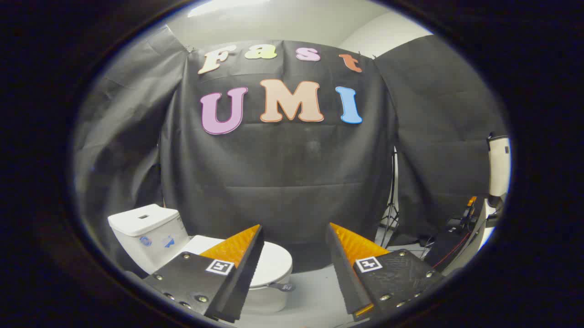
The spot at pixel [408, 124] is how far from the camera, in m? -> The camera is 0.785 m from the spot at pixel [408, 124].
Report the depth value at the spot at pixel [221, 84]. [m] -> Maybe 0.715 m.
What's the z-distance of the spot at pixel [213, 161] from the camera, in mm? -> Around 724 mm.
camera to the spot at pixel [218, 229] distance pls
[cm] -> Close to 71.3 cm.
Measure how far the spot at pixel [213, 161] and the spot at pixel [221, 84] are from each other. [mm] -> Best guess: 570 mm.
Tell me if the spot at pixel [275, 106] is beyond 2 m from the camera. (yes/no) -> No.
